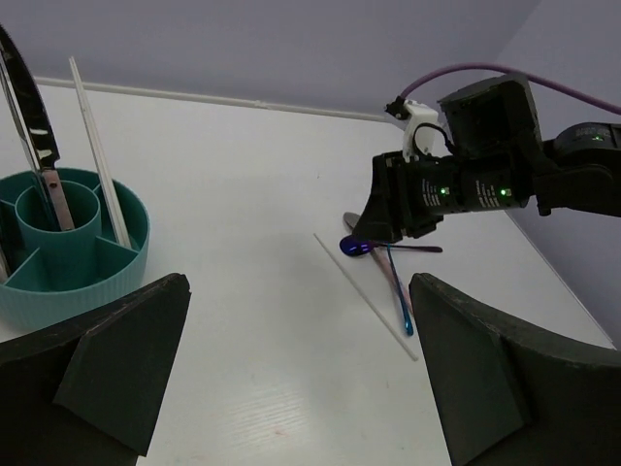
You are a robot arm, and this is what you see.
Q: After going 100 millimeters forward, am I still short of the spoon handles at (398, 291)?
A: Yes.
Q: Sideways move to line up with the spoon handles at (398, 291), please. Answer in mm. Just the number. Positive means left.
A: -133
